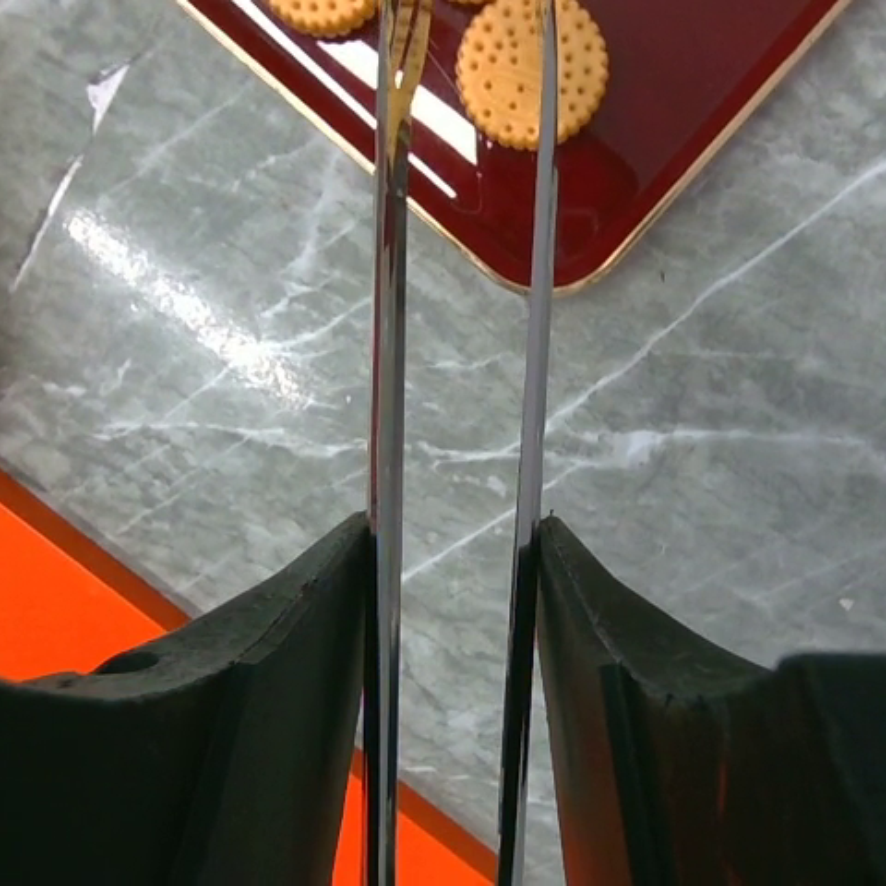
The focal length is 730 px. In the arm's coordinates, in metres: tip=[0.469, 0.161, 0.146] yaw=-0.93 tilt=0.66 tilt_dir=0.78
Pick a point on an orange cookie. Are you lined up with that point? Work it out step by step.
Orange cookie: at (499, 56)
Where the gripper would land, going straight down: (506, 413)
Offset right in the picture ≈ -0.002 m
Offset up in the picture ≈ 0.118 m
Picture right, in the arm's axes = (cos(yaw), sin(yaw)) = (cos(-0.93), sin(-0.93)) = (0.598, -0.802)
Picture up, in the arm's axes = (-sin(yaw), cos(yaw)) = (0.802, 0.598)
Move = offset right × picture right + offset up × picture up = -0.002 × (0.598, -0.802) + 0.118 × (0.802, 0.598) = (0.093, 0.072) m
Goal = tip + move = (0.469, 0.161) + (0.093, 0.072) = (0.562, 0.233) m
Distance to move = √(0.093² + 0.072²) = 0.118 m
Lined up (within 0.02 m)? 0.118 ≥ 0.02, so no
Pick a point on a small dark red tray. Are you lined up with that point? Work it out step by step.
Small dark red tray: at (693, 63)
Where the gripper would land, going straight down: (506, 413)
Offset right in the picture ≈ 0.061 m
Offset up in the picture ≈ 0.118 m
Picture right, in the arm's axes = (cos(yaw), sin(yaw)) = (cos(-0.93), sin(-0.93)) = (0.598, -0.802)
Picture up, in the arm's axes = (-sin(yaw), cos(yaw)) = (0.802, 0.598)
Move = offset right × picture right + offset up × picture up = 0.061 × (0.598, -0.802) + 0.118 × (0.802, 0.598) = (0.131, 0.022) m
Goal = tip + move = (0.469, 0.161) + (0.131, 0.022) = (0.600, 0.183) m
Distance to move = √(0.131² + 0.022²) = 0.133 m
Lined up (within 0.02 m)? 0.133 ≥ 0.02, so no
